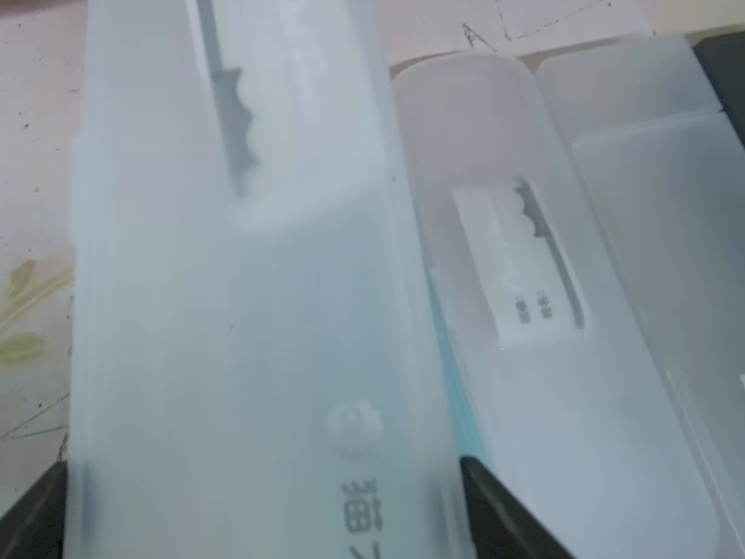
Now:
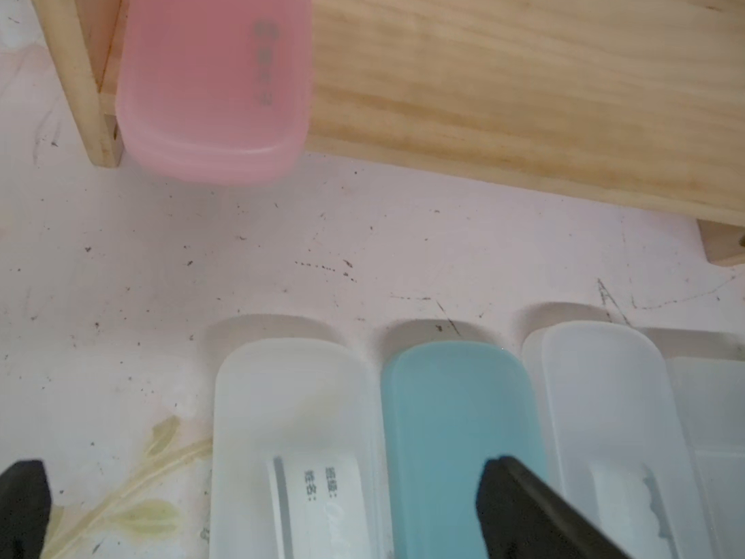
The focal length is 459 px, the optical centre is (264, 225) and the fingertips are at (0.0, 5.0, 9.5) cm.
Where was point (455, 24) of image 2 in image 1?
out of view
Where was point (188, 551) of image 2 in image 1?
[58, 369]
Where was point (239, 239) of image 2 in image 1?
[71, 92]
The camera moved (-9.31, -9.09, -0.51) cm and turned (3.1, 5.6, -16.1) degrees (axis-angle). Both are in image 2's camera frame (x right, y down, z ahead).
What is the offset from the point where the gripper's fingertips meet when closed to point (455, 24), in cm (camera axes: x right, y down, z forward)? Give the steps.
Match in image 1: out of view, so can't triangulate
Depth ≈ 23.2 cm
Right of the camera ≈ 9.7 cm
Down from the camera ≈ -9.5 cm
From the fingertips = (right, down, depth) − fingertips = (9.7, -9.5, 23.2) − (0.0, 5.0, 9.5) = (9.7, -14.5, 13.7) cm
Would the fingertips close on that exact spot? no
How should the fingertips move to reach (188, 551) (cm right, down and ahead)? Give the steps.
Match in image 1: (58, 369)
Lens distortion: small
Without the rotation = (58, 369) rotated by (-3.1, -5.6, 16.1) degrees = (-40, 331)
Parallax in x = -40 − 188 = -228 px
Pixels from centre = -40 − 264 = -304 px
Depth = (focal length × move right − pixels from centre × move ahead) / parallax = (459 × (-9.31) − (-304) × (-0.51)) / (-228) = (-4273.29 − 155.04) / (-228) = -4428.33 / (-228) = 19.4 cm
Right of the camera ≈ -3.2 cm
Down from the camera ≈ 12.9 cm
From the fingertips = (right, down, depth) − fingertips = (-3.2, 12.9, 19.4) − (0.0, 5.0, 9.5) = (-3.2, 7.9, 9.9) cm
Would the fingertips close on that exact spot? no
